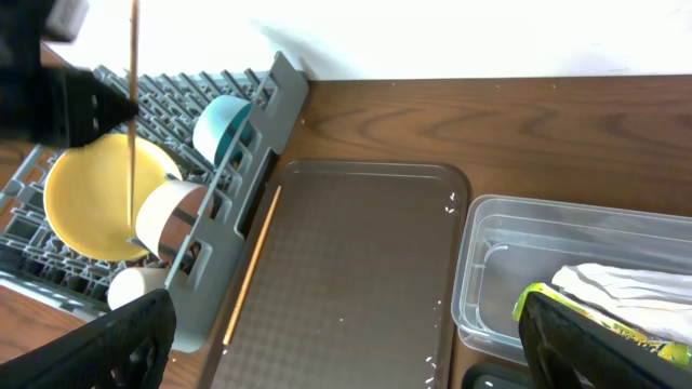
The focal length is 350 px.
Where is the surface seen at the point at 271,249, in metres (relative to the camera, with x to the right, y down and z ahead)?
(-0.103, 0.082, 0.510)

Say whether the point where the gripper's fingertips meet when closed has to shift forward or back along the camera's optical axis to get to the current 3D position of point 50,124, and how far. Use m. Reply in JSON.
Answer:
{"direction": "forward", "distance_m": 0.175}

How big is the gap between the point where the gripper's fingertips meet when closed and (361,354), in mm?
346

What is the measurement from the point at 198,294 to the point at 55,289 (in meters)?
0.28

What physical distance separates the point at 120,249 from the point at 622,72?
73.4 cm

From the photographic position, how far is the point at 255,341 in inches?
17.81

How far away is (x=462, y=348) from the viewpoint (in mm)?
377

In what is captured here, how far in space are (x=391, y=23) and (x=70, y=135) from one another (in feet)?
1.35

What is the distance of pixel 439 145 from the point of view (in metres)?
0.51

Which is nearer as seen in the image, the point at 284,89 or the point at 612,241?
the point at 612,241

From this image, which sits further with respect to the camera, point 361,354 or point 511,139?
point 511,139

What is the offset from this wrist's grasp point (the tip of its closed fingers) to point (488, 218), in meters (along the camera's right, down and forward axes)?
(0.157, -0.007, 0.284)

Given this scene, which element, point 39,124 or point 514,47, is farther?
point 514,47

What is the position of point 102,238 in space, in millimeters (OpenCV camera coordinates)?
(-335, 63, 485)

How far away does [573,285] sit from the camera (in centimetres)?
34.0

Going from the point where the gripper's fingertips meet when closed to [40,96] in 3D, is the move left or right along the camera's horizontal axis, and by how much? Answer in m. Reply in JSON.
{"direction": "left", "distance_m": 0.229}

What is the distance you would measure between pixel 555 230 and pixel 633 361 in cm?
37.0

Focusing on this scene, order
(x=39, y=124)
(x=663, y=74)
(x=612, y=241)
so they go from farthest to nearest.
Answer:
(x=663, y=74) > (x=612, y=241) > (x=39, y=124)

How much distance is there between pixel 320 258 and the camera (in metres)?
0.48

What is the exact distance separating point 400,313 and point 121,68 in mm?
830

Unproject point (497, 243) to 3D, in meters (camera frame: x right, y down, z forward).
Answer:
(0.183, 0.060, 0.412)

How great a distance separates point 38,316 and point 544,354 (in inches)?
31.28

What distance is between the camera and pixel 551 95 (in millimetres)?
486

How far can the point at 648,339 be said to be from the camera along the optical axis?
310 millimetres

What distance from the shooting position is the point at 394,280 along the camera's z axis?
1.424ft

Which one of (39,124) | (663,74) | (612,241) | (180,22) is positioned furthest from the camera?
(180,22)

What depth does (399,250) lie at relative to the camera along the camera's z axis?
44.9cm
